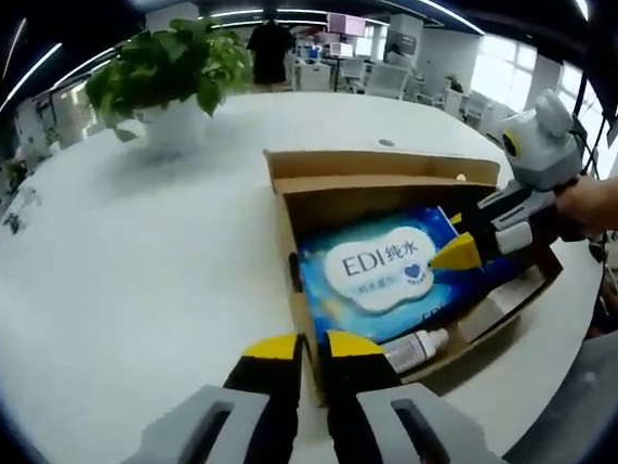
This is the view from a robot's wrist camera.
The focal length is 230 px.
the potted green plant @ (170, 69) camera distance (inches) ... 9.9
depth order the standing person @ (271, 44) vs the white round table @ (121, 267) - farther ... standing person
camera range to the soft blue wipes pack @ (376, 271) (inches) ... 7.6
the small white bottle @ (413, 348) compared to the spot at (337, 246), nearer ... small white bottle @ (413, 348)
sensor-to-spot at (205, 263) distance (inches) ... 9.3
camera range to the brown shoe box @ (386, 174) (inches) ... 13.9
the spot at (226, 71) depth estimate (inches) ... 14.1
